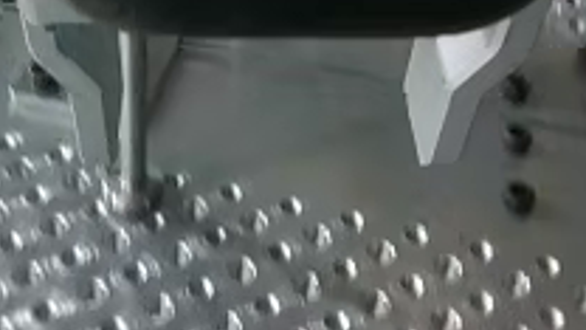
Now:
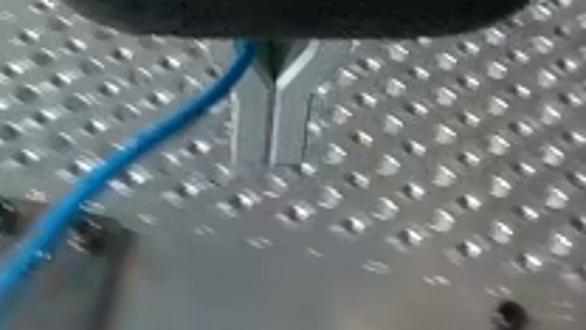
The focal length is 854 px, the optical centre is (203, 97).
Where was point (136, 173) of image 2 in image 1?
out of view
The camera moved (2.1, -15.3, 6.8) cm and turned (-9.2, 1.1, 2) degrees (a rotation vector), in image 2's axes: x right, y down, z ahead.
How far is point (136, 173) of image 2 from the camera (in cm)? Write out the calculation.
Same point in image 1: out of view, so can't triangulate
Depth ≈ 31.4 cm
